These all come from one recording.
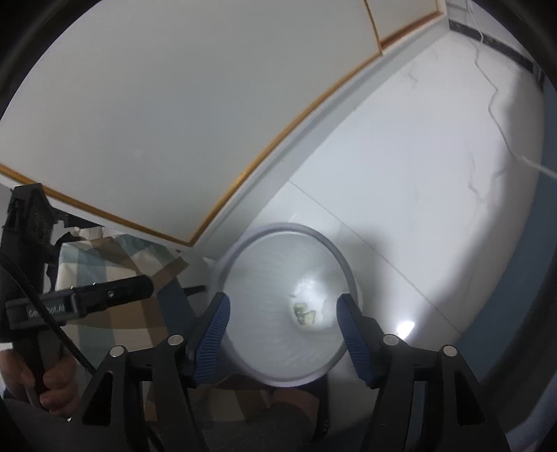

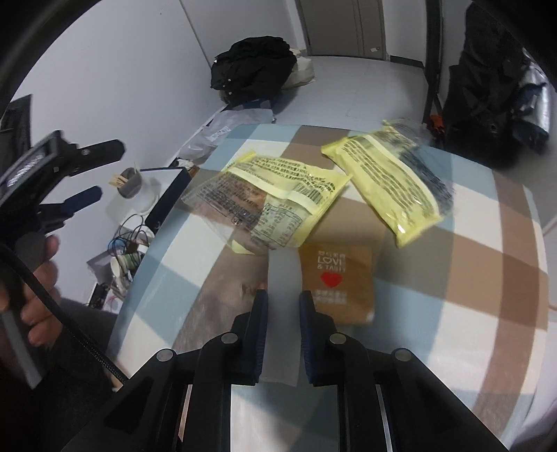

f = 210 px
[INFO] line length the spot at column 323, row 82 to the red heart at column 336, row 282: 1583 millimetres.
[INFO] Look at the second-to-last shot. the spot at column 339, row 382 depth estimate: 367 millimetres.
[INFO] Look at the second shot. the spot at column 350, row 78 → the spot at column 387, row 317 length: 1694 millimetres.
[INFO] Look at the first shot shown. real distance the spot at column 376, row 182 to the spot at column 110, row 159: 529 millimetres.
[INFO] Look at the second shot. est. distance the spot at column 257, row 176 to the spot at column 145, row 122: 938 millimetres.
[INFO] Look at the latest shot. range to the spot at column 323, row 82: 1201 millimetres.
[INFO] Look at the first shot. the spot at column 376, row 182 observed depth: 442 millimetres.
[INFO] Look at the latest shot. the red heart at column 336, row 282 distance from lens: 138 millimetres.
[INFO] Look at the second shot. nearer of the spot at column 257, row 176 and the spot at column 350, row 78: The spot at column 257, row 176.
